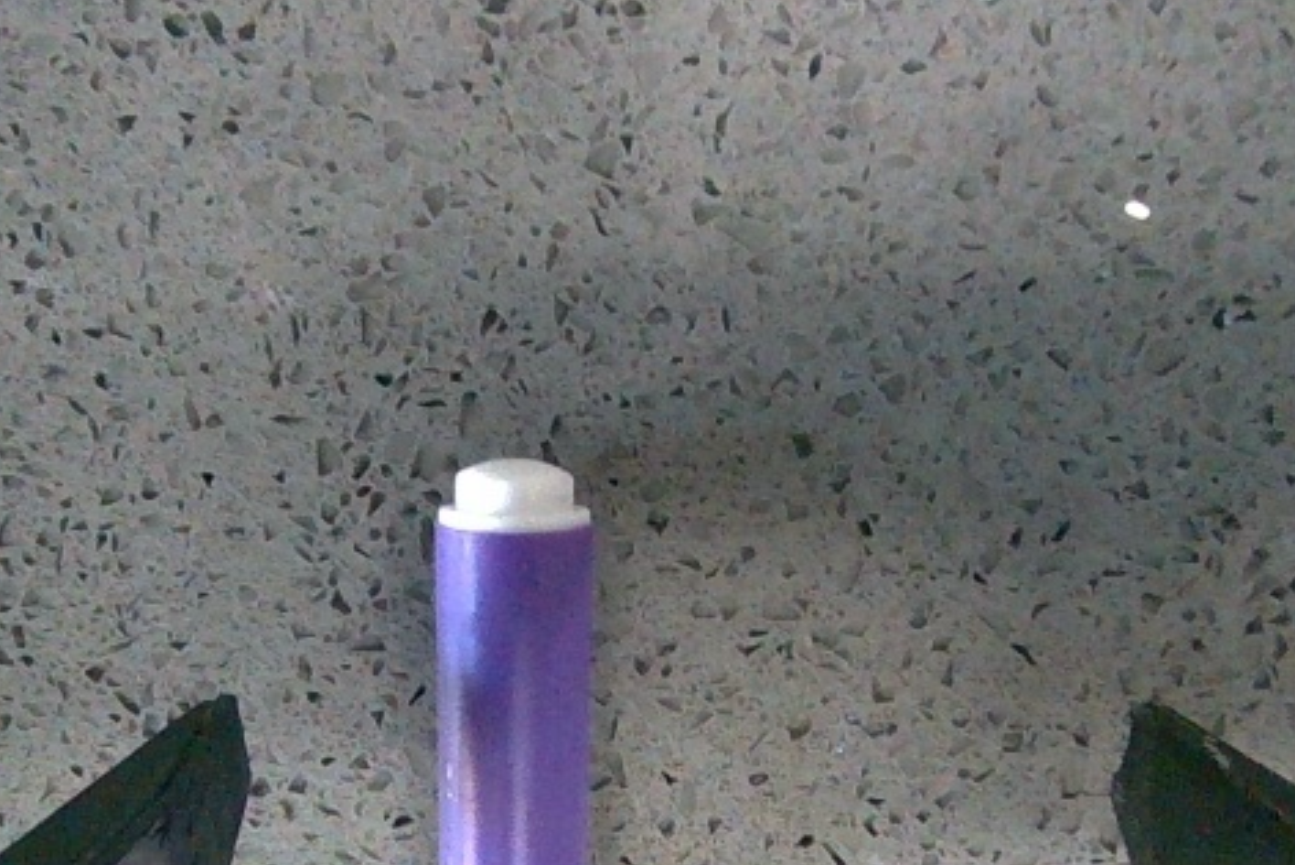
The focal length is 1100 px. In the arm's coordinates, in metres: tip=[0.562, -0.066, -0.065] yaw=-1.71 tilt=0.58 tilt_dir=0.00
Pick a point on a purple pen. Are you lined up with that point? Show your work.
Purple pen: pixel (514, 583)
Where the gripper would land: (667, 725)
Offset right in the image ~ -0.015 m
Offset up in the image ~ 0.015 m
Image right, in the arm's axes = (cos(yaw), sin(yaw)) = (cos(-1.71), sin(-1.71)) = (-0.139, -0.990)
Image up, in the arm's axes = (-sin(yaw), cos(yaw)) = (0.990, -0.139)
Move = offset right * image right + offset up * image up = -0.015 * (-0.139, -0.990) + 0.015 * (0.990, -0.139) = (0.017, 0.013) m
Target = tip + move = (0.562, -0.066) + (0.017, 0.013) = (0.579, -0.053) m
Length of the move = sqrt(0.017**2 + 0.013**2) = 0.021 m
Lined up (within 0.02 m)? 0.021 >= 0.02, so no
